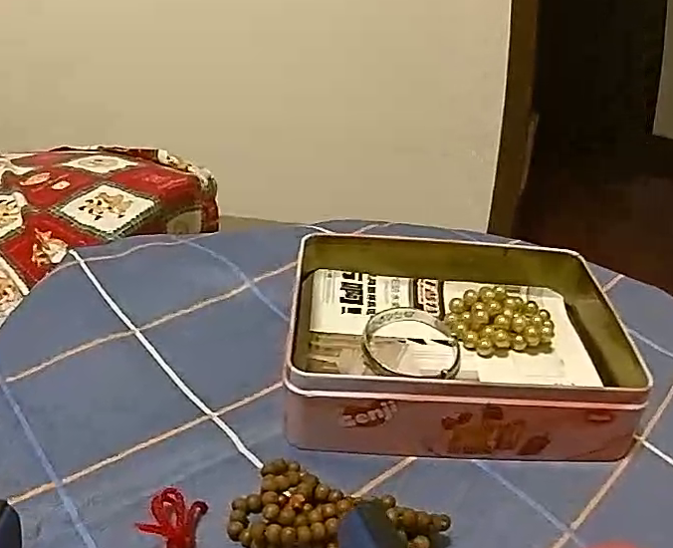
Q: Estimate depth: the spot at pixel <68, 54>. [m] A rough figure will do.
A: 1.5 m
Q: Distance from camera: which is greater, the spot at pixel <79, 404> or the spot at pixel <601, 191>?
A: the spot at pixel <601, 191>
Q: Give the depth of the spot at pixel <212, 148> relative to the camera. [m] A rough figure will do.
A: 1.6 m
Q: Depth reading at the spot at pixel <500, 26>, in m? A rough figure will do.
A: 1.3 m
